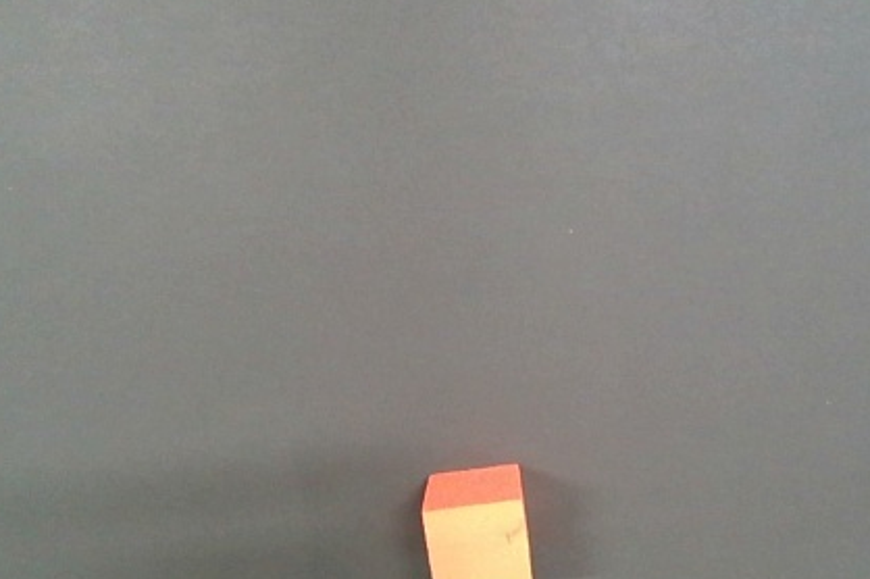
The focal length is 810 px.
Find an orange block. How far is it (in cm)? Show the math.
Position in the image: (477, 536)
Endpoints: (426, 541), (527, 529)
Apparent size = √((527 − 426)² + (541 − 529)²) = 102 px
True size ≈ 6.2 cm
Depth = focal length × true size / apparent size = 810 × 6.2 / 102 = 49.2 cm
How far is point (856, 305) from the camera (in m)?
0.512
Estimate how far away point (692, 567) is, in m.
0.550
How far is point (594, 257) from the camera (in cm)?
50.9
